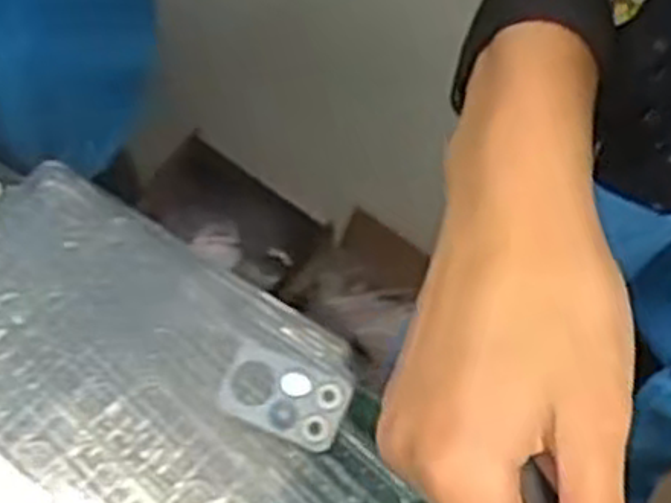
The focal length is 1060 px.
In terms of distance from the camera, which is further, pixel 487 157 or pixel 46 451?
pixel 46 451

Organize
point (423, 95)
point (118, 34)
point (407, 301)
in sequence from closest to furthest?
1. point (118, 34)
2. point (407, 301)
3. point (423, 95)

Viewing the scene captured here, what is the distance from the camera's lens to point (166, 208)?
122.1cm

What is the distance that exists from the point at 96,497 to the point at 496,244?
315 mm

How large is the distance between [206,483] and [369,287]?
0.719m

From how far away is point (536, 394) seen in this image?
28.4 centimetres

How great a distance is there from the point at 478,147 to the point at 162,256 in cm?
31.9

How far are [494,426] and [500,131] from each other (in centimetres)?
8.5

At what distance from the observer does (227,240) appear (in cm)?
125.8

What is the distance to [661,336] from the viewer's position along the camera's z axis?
17.61 inches

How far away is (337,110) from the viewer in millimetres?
2092

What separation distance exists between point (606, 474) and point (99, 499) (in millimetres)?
319

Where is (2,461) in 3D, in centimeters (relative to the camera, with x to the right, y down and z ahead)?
(-17.1, 10.8, 53.9)

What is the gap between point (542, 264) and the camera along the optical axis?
0.293m

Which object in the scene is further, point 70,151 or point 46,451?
point 70,151

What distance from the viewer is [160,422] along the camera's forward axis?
54.6 cm

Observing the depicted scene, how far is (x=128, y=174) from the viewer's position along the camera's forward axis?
1.182 metres

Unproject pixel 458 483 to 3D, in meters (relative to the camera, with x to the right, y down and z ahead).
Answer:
(0.033, 0.062, 0.287)

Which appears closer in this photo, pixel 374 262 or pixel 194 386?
pixel 194 386

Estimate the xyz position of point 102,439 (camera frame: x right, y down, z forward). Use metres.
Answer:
(-0.120, 0.097, 0.543)

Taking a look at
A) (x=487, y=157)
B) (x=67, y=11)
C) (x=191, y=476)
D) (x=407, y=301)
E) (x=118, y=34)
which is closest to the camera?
(x=487, y=157)

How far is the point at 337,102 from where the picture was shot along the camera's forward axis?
6.869 ft

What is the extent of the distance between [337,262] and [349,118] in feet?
2.945
